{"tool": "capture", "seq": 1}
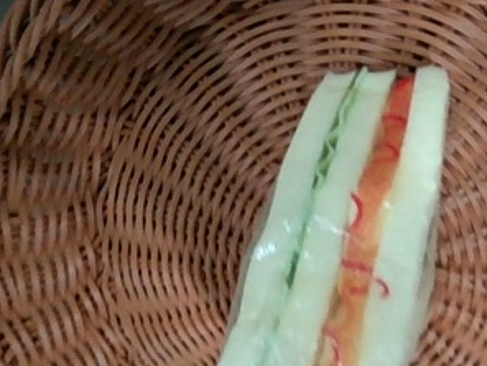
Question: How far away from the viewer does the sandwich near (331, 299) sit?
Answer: approx. 0.177 meters

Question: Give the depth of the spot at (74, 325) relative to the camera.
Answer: approx. 0.288 meters

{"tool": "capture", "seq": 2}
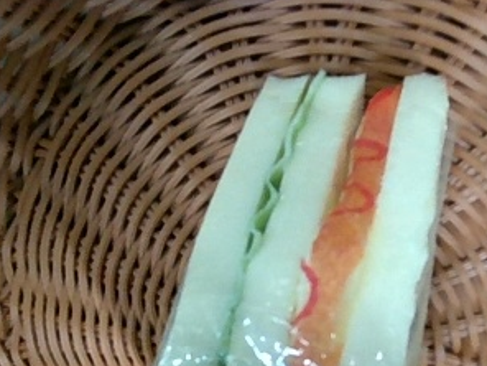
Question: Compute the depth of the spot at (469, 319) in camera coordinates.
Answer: approx. 0.180 meters

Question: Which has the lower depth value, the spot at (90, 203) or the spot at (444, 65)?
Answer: the spot at (444, 65)

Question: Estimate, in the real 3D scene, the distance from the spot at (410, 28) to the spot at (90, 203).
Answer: approx. 0.112 meters

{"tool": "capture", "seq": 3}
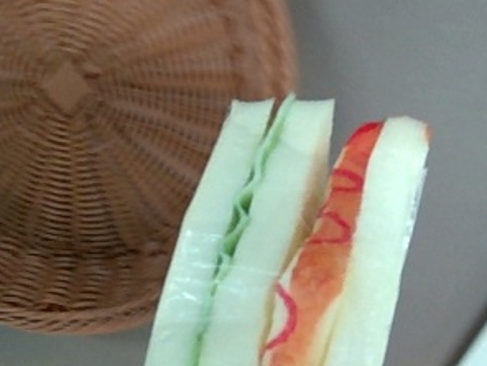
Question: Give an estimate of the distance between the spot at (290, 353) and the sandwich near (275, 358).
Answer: approx. 0.003 meters

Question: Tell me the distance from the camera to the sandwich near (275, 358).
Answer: approx. 0.118 meters

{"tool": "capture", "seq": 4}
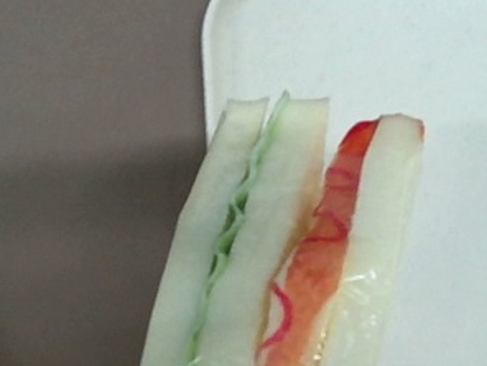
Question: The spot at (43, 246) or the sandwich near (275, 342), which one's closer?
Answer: the sandwich near (275, 342)

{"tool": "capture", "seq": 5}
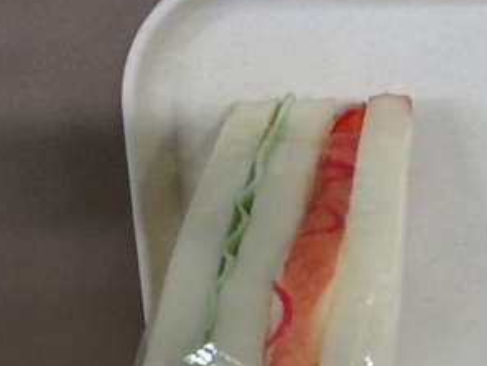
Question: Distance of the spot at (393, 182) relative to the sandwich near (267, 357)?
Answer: approx. 0.051 meters

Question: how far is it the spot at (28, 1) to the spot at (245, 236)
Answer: approx. 0.106 meters

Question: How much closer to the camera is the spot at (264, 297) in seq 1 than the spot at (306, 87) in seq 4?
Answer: 0.099 meters

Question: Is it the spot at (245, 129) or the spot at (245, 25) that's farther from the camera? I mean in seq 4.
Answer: the spot at (245, 25)

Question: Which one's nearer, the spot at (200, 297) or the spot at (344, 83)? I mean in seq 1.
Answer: the spot at (344, 83)

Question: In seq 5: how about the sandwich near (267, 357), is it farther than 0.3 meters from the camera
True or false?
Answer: false

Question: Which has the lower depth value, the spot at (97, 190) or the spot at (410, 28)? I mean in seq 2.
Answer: the spot at (410, 28)

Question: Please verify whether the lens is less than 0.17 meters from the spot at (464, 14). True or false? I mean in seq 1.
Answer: false

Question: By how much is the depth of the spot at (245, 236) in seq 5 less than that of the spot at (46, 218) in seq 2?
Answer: 0.085 meters

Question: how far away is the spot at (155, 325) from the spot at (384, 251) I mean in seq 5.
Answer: approx. 0.048 meters

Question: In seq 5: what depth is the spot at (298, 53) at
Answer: approx. 0.183 meters

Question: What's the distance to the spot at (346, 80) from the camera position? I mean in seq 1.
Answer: approx. 0.236 meters

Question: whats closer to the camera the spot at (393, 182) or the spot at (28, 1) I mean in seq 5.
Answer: the spot at (393, 182)

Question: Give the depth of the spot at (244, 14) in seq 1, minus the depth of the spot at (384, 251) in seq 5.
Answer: 0.131 meters

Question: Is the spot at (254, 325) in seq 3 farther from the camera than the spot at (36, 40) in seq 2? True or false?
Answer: false

